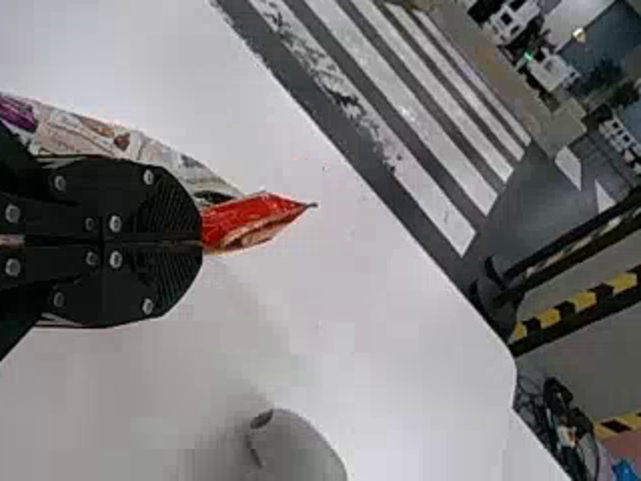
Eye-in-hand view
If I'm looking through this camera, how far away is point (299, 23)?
The depth is 2.83 m.

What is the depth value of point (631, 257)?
It's roughly 2.05 m from the lens.

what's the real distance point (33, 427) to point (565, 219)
Approximately 5.05 m.

